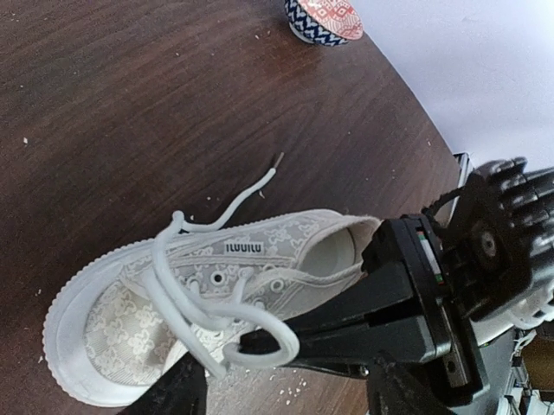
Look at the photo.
Question: From the camera's point of view, how much farther is pixel (311,212) than pixel (227,338)? (in cm) Format: JSON
Answer: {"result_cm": 5.6}

Question: how far away is pixel (192,171) from the camera in this shot
(in cm) Format: JSON
Answer: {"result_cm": 22.6}

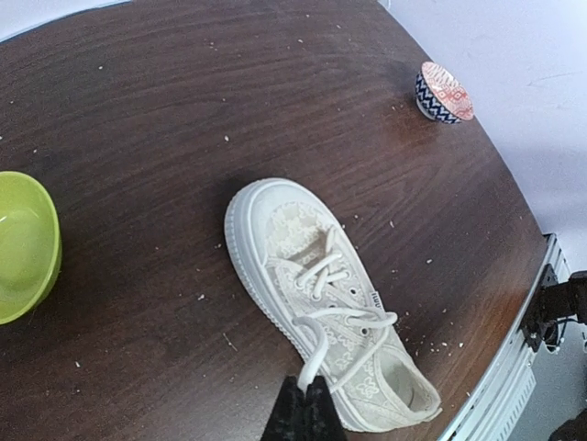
Question: From the camera's point of view, how much farther is pixel (485,333) than pixel (311,288)? (in cm) Format: JSON
Answer: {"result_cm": 13.2}

Question: how far away is pixel (431,192) from the camera in this shot
(in cm) Format: JSON
Answer: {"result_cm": 39.8}

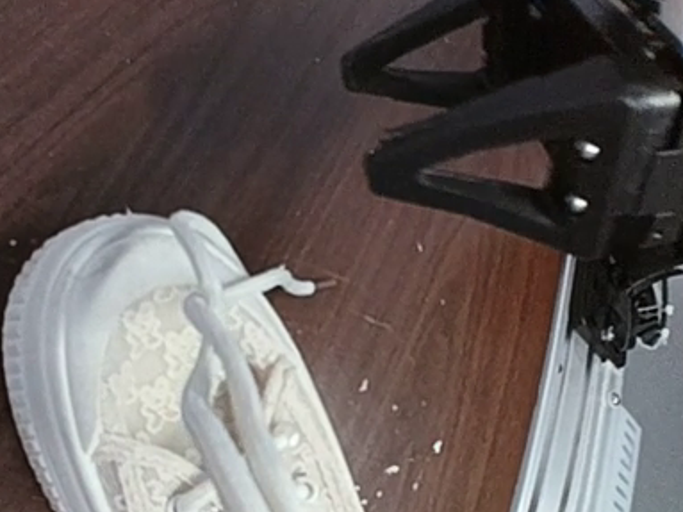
Question: From the camera's point of view, how much farther is pixel (560,475) than pixel (115,148)? (in cm) Format: JSON
Answer: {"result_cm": 10.8}

Question: how far away is pixel (566,231) from the camera in this shot
(in cm) Format: JSON
Answer: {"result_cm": 17.9}

